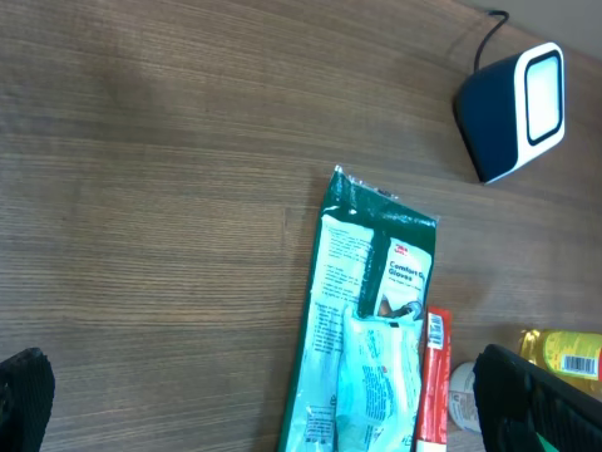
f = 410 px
Someone faces the lens and wants the teal foil pouch at x=376, y=236. Starting from the yellow bottle at x=587, y=358, which way should they reach, their right or left?

Right

If the teal foil pouch at x=376, y=236 drifted to the left in the image, would it gain clearance from the yellow bottle at x=587, y=358?

Yes

In a top-to-bottom list of what's in the photo, would the yellow bottle at x=587, y=358 be placed after the teal foil pouch at x=376, y=236?

Yes

In a Cartesian frame with y pointing up over the image, would subtracting the y of the teal foil pouch at x=376, y=236 from the y of the yellow bottle at x=587, y=358 give a positive or negative number?

Negative

